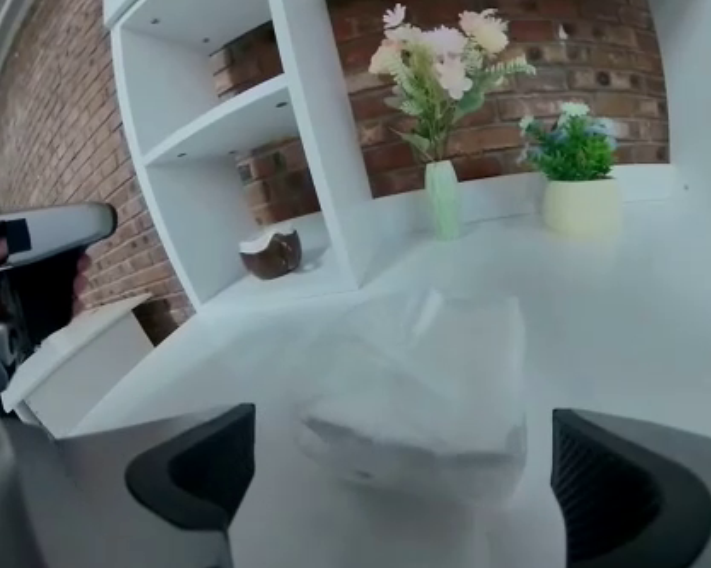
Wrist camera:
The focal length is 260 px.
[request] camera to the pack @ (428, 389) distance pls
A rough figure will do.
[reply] Approximately 147 millimetres.
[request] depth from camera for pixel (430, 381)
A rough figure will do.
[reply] Approximately 152 millimetres.
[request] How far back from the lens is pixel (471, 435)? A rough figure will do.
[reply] Approximately 109 millimetres.
